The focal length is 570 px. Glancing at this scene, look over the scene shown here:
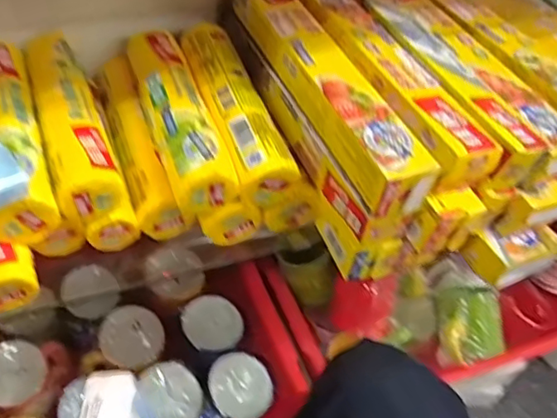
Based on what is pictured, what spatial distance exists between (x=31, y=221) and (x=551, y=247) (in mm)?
468

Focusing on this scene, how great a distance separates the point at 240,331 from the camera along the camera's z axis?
0.81m

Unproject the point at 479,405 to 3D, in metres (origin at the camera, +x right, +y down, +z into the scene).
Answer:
(0.321, 0.318, 1.018)

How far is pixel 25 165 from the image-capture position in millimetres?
430

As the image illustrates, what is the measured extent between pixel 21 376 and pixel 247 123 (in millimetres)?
456

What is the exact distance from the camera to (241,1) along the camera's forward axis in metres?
0.58

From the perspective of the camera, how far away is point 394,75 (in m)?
0.51

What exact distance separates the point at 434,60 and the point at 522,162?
127mm

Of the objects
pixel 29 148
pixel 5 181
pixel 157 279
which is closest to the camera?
pixel 5 181

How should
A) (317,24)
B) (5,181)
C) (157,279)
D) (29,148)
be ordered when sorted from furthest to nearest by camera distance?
(157,279), (317,24), (29,148), (5,181)

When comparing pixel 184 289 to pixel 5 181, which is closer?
pixel 5 181

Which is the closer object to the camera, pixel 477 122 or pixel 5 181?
pixel 5 181

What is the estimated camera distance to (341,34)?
1.775ft

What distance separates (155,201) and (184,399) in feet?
1.09

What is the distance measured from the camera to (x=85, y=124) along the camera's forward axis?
471 millimetres

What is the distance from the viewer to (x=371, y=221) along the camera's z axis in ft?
1.53

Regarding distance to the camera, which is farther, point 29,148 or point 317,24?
point 317,24

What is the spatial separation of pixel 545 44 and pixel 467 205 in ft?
1.03

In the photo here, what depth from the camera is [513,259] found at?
546mm

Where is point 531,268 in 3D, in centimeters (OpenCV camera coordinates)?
(22.4, 5.1, 55.3)

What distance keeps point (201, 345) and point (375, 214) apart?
43.9cm

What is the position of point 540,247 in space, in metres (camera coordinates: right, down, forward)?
(0.233, 0.032, 0.555)

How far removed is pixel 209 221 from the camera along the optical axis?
1.675 ft
